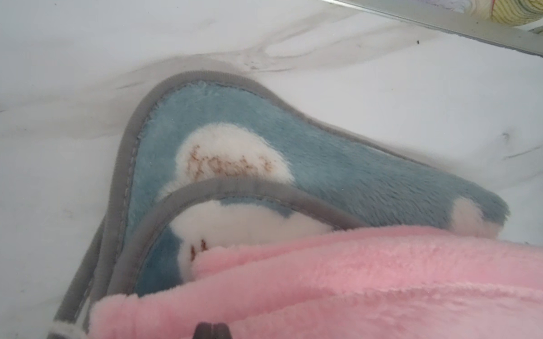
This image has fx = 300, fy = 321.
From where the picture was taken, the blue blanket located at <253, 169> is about 15.6 cm away.
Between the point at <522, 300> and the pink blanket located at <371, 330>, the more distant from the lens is the point at <522, 300>.
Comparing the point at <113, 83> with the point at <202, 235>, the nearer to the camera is the point at <202, 235>.
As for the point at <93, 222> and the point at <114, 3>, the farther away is the point at <114, 3>.
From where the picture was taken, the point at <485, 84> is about 26.6 cm away.
